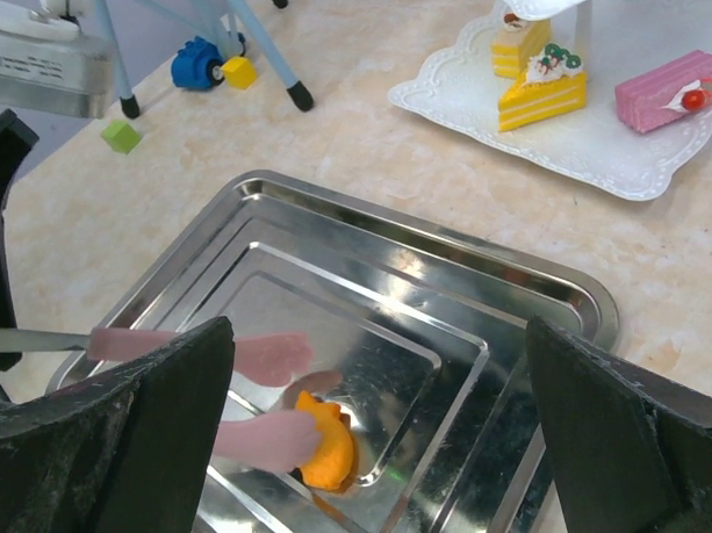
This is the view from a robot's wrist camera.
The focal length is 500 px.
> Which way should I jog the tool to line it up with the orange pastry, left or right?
left
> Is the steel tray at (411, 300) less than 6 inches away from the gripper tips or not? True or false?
false
